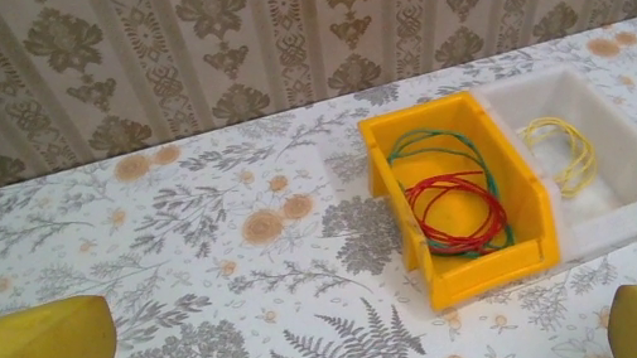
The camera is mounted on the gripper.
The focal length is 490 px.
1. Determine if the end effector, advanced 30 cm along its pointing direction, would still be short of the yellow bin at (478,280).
no
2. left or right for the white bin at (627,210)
right
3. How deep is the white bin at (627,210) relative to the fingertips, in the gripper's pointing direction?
29.2 cm
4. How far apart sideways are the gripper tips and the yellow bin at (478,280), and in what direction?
10.5 cm to the right
